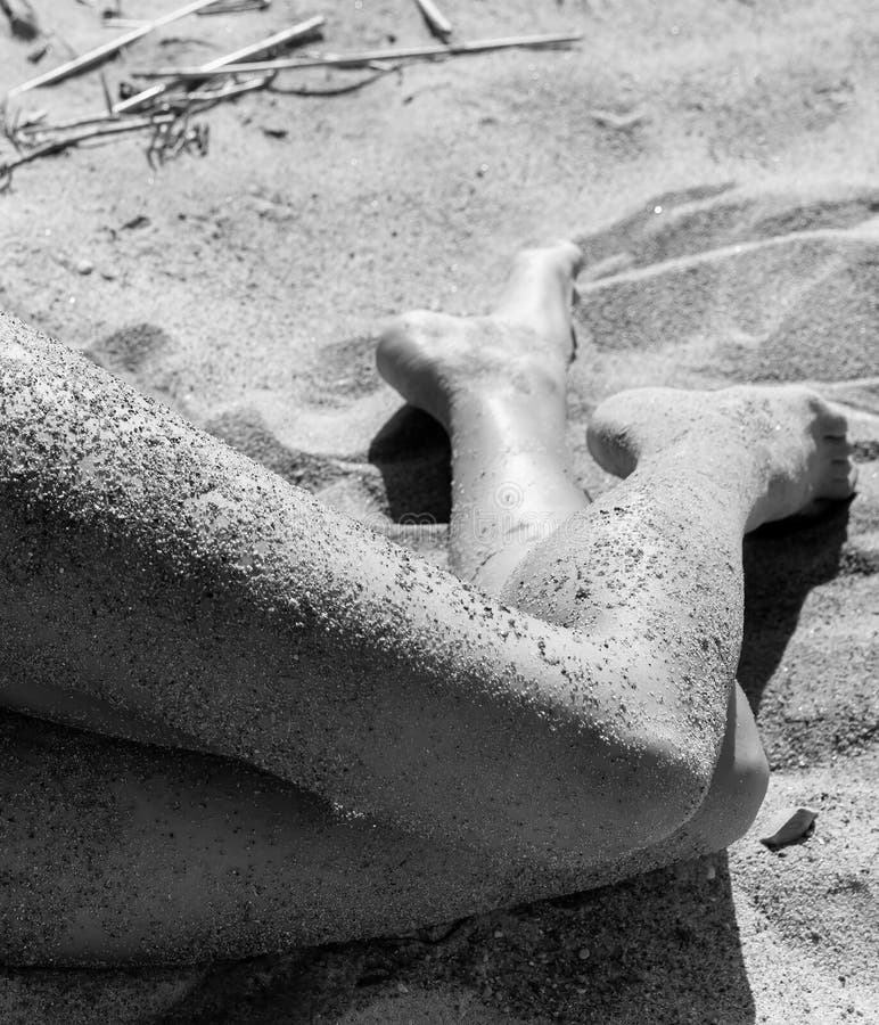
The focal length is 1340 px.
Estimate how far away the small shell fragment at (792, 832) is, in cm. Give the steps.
Endpoints: (769, 850), (815, 811)
True size: about 8.2 cm
Size in pixels = sqrt((815 - 769)^2 + (850 - 811)^2) = 60 px
Depth = focal length * true size / size in pixels = 1340 * 8.2 / 60 = 183.1 cm
